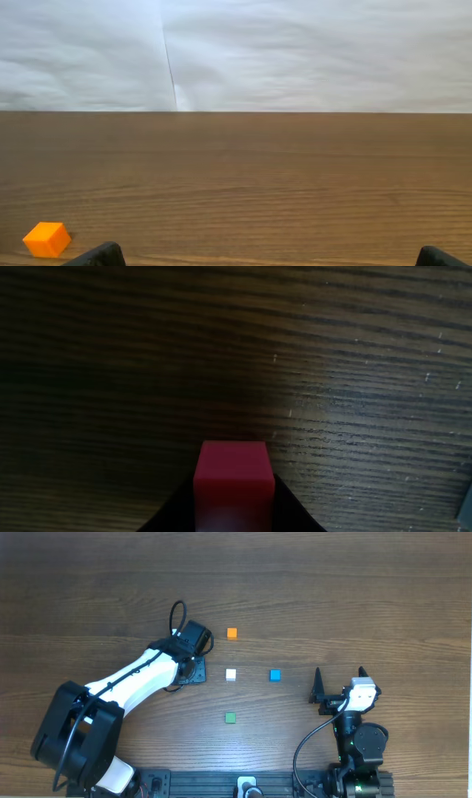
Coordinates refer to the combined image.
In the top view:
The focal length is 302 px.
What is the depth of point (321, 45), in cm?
56.0
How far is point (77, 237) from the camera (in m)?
0.344
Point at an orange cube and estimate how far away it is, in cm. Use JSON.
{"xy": [46, 240], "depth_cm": 30.6}
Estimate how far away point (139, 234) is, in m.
0.348
